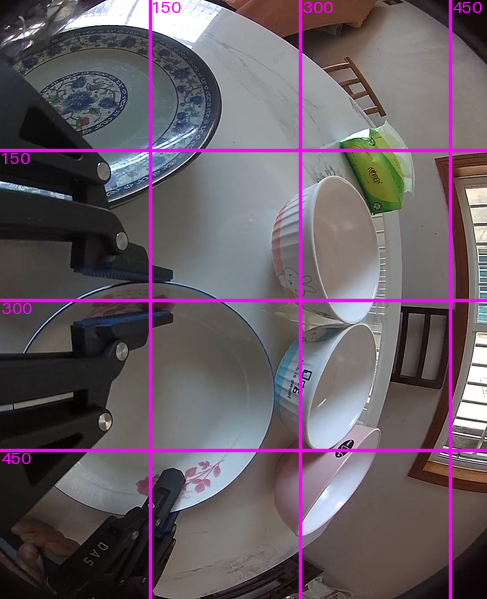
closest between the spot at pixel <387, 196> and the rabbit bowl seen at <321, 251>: the rabbit bowl seen at <321, 251>
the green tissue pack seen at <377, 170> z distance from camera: 24 centimetres
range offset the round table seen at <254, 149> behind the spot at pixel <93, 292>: 8 centimetres
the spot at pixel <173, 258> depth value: 14 centimetres
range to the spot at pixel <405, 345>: 76 centimetres
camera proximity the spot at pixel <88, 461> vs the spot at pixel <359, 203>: the spot at pixel <88, 461>
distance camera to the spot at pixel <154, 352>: 13 centimetres
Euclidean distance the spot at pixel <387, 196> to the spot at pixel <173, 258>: 33 centimetres
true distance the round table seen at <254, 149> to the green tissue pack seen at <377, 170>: 21 centimetres
